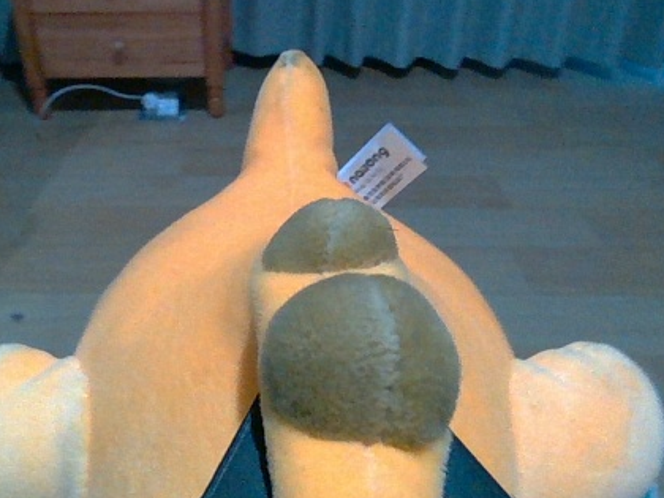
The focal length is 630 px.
- Nearer to camera: the plush toy at pixel column 165, row 369, or point column 188, row 119?
- the plush toy at pixel column 165, row 369
- Find the distance between point column 581, row 468 and the camera.
- 15.5 centimetres
- How far from the camera would you say point column 544, row 383 is?
- 16.1 centimetres
- What's the straight distance from the plush toy at pixel column 165, row 369 over to point column 581, row 468?
- 10.0 centimetres
- What's the distance from my viewpoint to point column 471, row 435?
- 13.7 centimetres
